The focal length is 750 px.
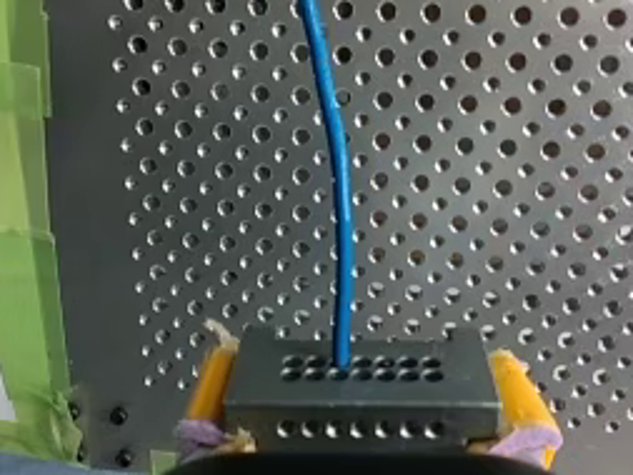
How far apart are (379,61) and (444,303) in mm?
128

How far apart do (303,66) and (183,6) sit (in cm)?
6.4

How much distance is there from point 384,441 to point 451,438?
0.01 m

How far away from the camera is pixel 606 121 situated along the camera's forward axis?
34.3 centimetres

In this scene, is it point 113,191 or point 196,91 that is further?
point 113,191

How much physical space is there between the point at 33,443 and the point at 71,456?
29 millimetres

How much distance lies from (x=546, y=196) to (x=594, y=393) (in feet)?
0.37

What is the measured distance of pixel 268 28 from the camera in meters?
0.36

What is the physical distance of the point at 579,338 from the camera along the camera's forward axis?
1.257ft

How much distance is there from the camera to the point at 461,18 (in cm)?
34.0

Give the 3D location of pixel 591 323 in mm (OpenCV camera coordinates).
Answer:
(142, 45, 382)

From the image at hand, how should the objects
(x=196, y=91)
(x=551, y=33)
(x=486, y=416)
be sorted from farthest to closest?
1. (x=196, y=91)
2. (x=551, y=33)
3. (x=486, y=416)

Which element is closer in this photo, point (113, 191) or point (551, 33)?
point (551, 33)

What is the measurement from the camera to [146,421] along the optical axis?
0.45 m

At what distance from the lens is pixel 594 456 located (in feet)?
1.33

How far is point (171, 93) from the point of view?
378 millimetres

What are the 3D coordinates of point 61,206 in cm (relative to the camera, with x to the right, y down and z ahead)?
(-13.6, -1.7, 41.2)

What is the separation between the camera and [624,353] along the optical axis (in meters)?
0.38

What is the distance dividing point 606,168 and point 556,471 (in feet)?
0.57

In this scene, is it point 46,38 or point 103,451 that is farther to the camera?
point 103,451

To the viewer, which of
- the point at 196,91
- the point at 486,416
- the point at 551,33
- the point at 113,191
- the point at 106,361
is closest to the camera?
the point at 486,416

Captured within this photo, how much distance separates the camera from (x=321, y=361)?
121mm

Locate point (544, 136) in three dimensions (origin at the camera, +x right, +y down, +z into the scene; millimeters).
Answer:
(107, -48, 351)
